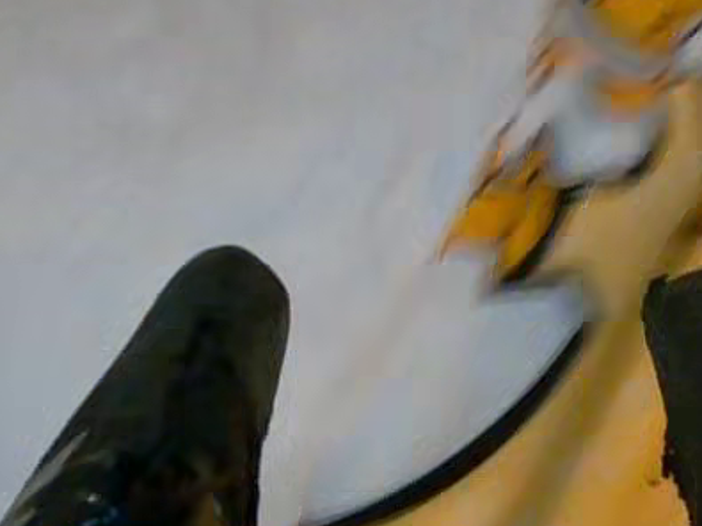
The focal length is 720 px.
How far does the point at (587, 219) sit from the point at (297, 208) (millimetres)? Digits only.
166

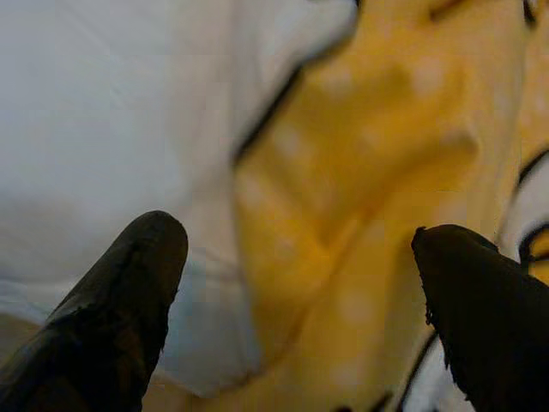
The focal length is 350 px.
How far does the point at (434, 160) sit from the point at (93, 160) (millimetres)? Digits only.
138

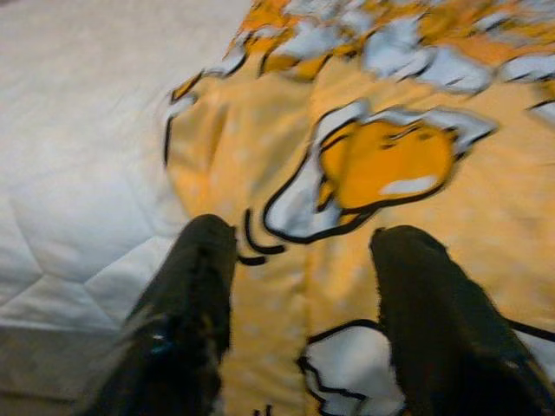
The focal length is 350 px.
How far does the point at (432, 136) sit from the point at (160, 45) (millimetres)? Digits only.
528

